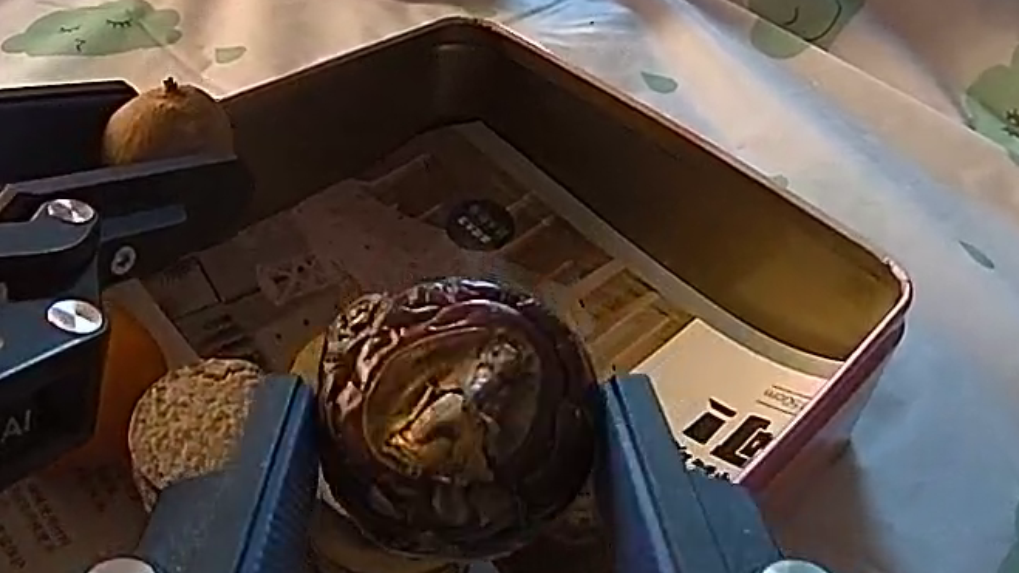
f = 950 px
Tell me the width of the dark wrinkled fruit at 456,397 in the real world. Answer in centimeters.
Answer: Best guess: 3.3 cm.
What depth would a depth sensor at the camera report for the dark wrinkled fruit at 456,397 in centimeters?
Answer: About 10.6 cm.
